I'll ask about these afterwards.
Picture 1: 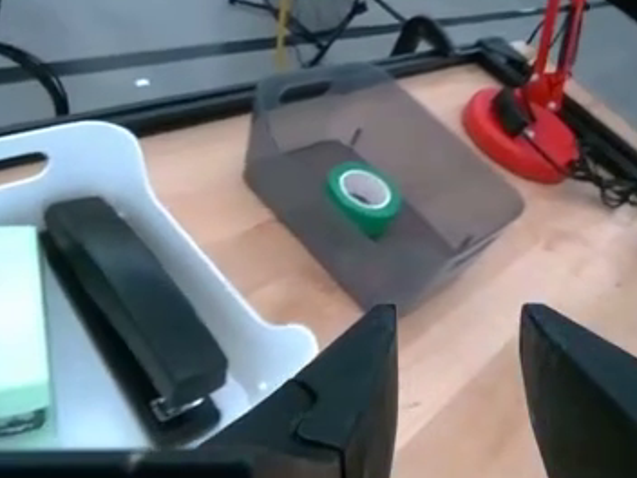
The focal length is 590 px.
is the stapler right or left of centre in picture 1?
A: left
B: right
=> A
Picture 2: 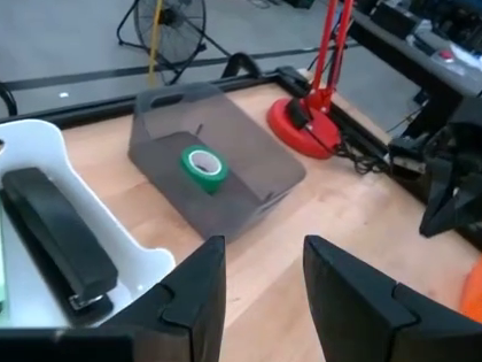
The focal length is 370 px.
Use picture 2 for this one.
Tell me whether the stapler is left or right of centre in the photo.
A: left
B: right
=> A
